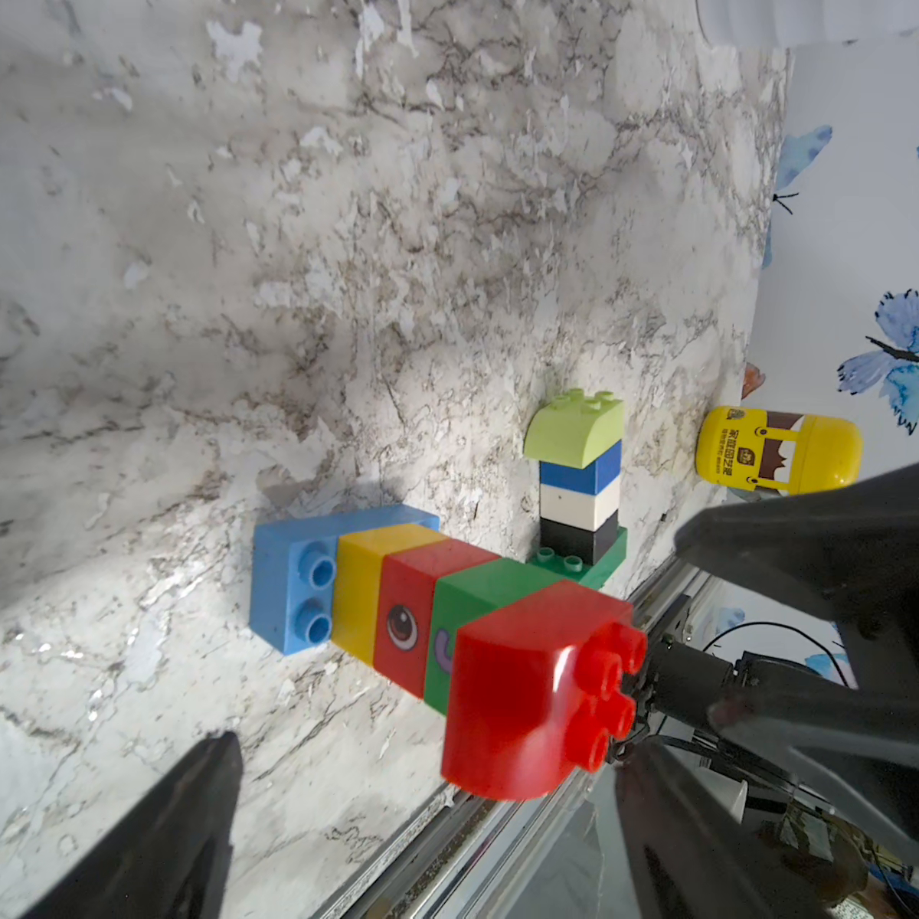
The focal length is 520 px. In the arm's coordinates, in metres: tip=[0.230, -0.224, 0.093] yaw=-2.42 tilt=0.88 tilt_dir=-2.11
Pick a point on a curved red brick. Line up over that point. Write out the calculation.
Curved red brick: at (526, 691)
Where the gripper would land: (208, 613)
Offset right in the picture ≈ 0.019 m
Offset up in the picture ≈ 0.007 m (measured in the arm's xy plane; from this camera angle, the point appears below the landing spot)
Picture right, in the arm's axes = (cos(yaw), sin(yaw)) = (cos(-2.42), sin(-2.42)) = (-0.751, -0.661)
Picture up, in the arm's axes = (-sin(yaw), cos(yaw)) = (0.661, -0.751)
Move = offset right × picture right + offset up × picture up = 0.019 × (-0.751, -0.661) + 0.007 × (0.661, -0.751) = (-0.010, -0.018) m
Goal = tip + move = (0.230, -0.224) + (-0.010, -0.018) = (0.220, -0.242) m
Length of the move = √((-0.010)² + (-0.018)²) = 0.021 m
Lined up before moving (within 0.02 m)? 0.021 ≥ 0.02, so no
